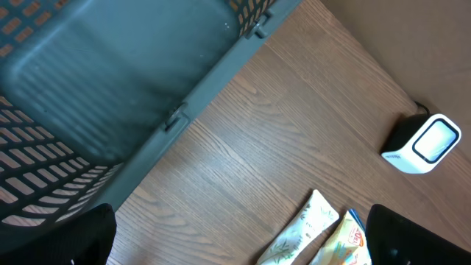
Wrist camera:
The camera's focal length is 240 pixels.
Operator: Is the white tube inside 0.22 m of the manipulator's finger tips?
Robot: no
